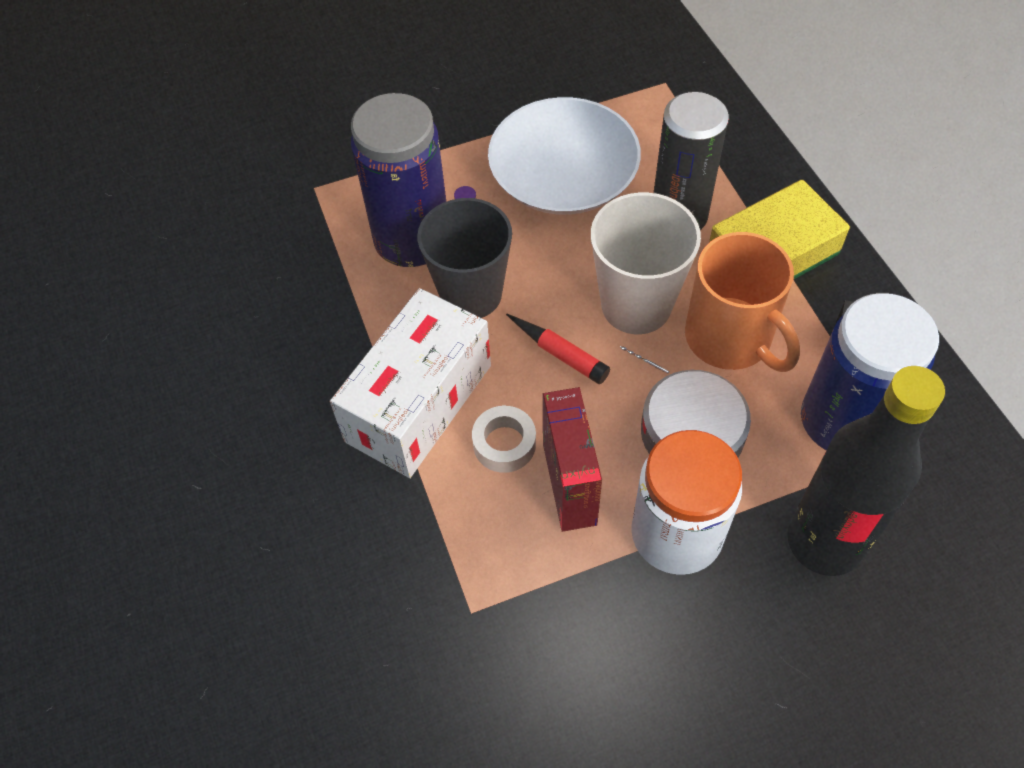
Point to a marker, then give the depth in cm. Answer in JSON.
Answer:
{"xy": [565, 351], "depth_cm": 87.9}

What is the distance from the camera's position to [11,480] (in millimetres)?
851

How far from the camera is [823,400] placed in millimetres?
796

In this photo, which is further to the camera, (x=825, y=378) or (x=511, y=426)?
(x=511, y=426)

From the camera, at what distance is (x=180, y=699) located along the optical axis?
756 mm

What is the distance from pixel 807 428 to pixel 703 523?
17.9 centimetres

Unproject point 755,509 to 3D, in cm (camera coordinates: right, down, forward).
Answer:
(19.2, 9.9, 81.9)

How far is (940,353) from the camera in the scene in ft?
2.91

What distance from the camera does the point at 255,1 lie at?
1.14 meters

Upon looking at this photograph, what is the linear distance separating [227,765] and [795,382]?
535mm

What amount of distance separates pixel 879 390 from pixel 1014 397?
102.4cm

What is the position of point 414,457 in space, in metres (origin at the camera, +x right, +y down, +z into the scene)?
(-0.078, 0.058, 0.827)

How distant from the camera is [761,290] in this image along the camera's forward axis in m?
0.89

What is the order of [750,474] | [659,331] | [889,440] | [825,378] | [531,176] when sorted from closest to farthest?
1. [889,440]
2. [825,378]
3. [750,474]
4. [659,331]
5. [531,176]

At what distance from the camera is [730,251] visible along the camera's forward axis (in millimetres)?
860

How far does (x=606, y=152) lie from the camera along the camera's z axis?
39.37 inches

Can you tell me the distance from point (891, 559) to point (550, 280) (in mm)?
371

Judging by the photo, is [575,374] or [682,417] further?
[575,374]
